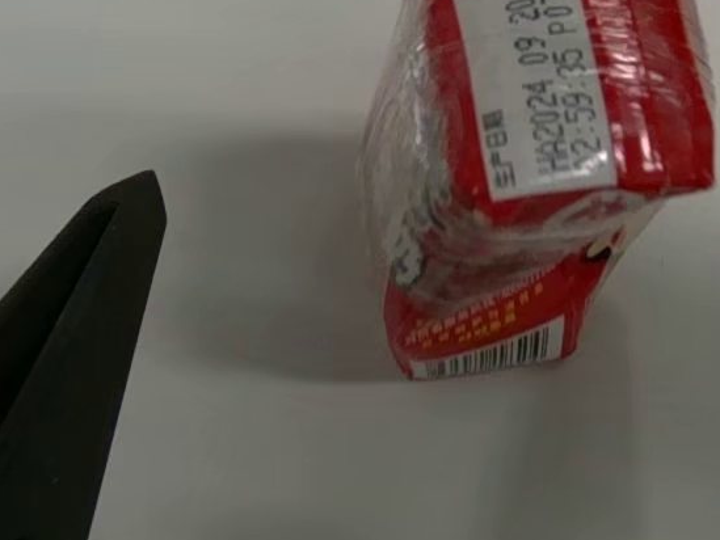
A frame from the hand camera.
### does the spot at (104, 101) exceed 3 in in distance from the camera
yes

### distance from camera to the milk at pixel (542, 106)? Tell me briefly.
From the viewpoint of this photo, the milk at pixel (542, 106) is 0.09 m away.

